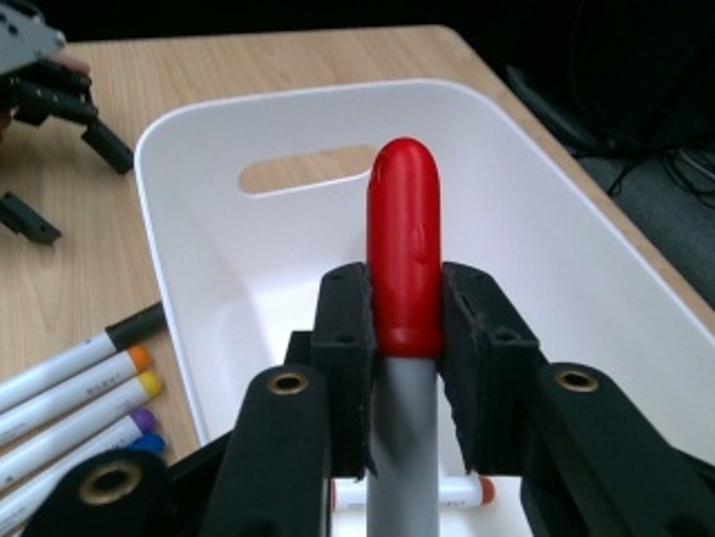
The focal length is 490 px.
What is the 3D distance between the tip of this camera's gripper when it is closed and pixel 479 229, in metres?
0.18

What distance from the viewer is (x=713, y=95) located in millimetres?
1462

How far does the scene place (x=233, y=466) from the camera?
2.16 inches

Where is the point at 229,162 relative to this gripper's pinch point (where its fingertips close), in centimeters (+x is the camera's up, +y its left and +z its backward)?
(5.9, 7.4, -12.8)

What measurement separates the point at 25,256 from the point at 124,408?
13.9 centimetres

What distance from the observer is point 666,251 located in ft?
4.63

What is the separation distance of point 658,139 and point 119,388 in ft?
5.70

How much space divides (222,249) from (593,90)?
5.166 ft

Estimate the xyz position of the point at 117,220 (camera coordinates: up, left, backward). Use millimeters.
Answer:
(35, 174, -352)

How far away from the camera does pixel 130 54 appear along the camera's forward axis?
1.541ft

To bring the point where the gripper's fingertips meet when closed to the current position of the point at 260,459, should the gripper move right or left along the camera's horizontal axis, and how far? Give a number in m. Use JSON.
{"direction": "left", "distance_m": 0.021}

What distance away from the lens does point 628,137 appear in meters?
1.51

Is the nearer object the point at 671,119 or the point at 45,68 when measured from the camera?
the point at 45,68

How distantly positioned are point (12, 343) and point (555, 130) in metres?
1.68

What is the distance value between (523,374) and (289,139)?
19.9 centimetres

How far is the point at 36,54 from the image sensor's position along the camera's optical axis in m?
0.28

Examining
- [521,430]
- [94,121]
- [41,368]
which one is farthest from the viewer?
[94,121]

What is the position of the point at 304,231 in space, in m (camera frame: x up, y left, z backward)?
(0.023, 0.033, -0.306)

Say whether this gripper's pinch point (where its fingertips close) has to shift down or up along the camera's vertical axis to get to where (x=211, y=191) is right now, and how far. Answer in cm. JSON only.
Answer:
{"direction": "up", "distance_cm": 4.6}

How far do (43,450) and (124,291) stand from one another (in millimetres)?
107

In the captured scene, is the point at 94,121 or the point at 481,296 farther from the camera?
the point at 94,121

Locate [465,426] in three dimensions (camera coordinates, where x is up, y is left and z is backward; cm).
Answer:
(-2.6, -1.8, -8.1)

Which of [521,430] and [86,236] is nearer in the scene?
[521,430]

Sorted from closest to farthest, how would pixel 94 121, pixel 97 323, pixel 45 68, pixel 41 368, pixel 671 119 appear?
pixel 41 368, pixel 97 323, pixel 45 68, pixel 94 121, pixel 671 119

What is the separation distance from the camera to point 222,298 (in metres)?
0.30

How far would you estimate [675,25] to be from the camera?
127.1cm

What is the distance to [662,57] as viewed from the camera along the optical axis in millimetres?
1330
